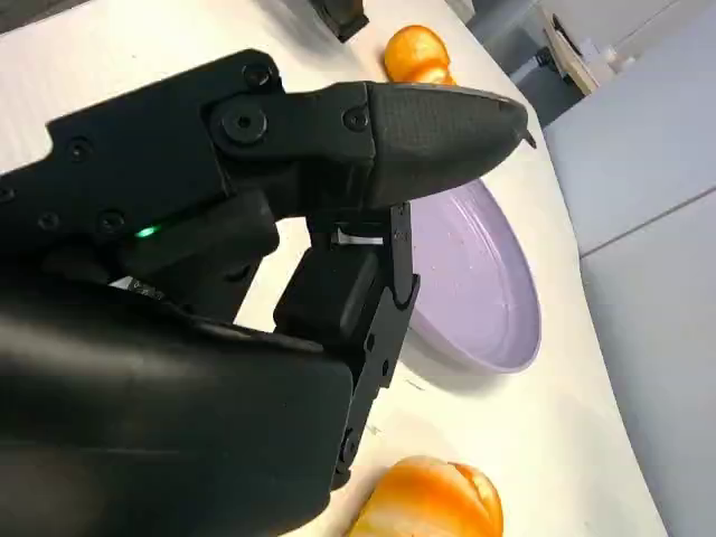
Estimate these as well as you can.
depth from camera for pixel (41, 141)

About 0.158 m.

